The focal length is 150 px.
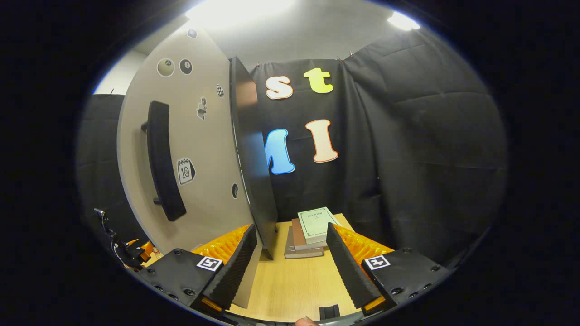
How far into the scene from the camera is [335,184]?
2.910 feet

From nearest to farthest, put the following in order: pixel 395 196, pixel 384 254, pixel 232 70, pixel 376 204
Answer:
pixel 384 254
pixel 232 70
pixel 395 196
pixel 376 204

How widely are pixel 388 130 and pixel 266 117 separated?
2.363 feet

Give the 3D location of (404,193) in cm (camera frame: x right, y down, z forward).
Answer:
(59.2, 15.7, 57.1)

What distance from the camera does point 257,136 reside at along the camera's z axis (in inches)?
23.24

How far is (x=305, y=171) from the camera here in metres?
0.880

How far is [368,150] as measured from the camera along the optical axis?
0.781 metres

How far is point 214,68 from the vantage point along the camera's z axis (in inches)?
9.99

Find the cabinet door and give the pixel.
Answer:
(181, 149)

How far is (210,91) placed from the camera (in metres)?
0.257

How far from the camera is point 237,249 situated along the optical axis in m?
0.088

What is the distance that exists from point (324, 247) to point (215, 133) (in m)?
0.628

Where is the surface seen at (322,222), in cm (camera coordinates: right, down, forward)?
(14.4, 29.2, 61.0)

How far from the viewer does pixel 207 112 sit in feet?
0.827

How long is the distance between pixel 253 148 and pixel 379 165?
0.678 metres

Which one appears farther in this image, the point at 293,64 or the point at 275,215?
the point at 293,64

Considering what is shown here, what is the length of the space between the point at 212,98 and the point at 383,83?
82.0cm

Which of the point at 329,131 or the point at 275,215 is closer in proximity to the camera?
the point at 275,215
